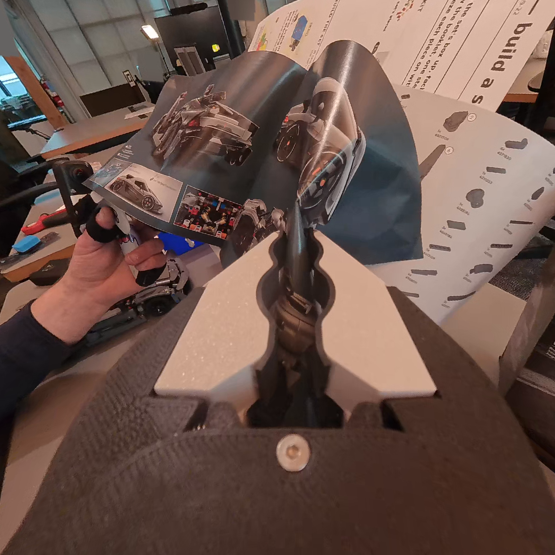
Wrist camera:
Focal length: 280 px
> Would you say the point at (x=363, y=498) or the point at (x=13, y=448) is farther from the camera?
point at (x=13, y=448)
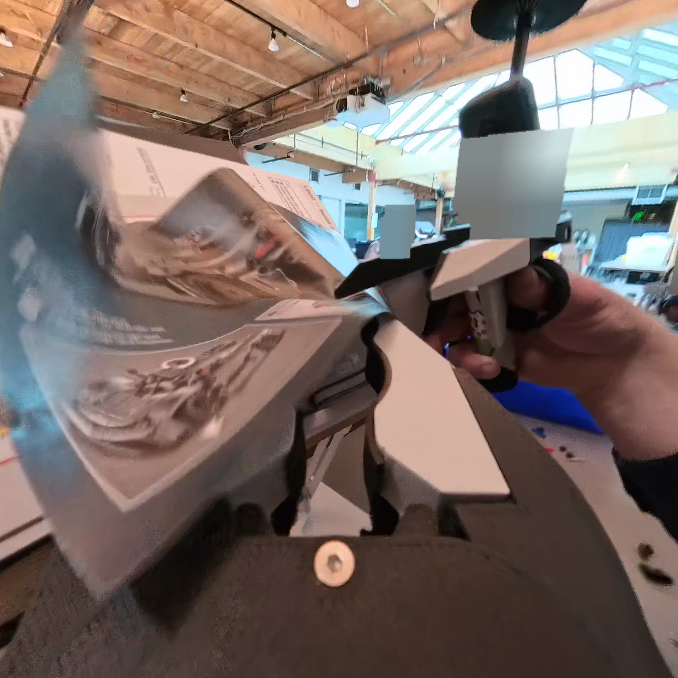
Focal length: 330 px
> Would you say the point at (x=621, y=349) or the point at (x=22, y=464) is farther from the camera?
point at (x=621, y=349)
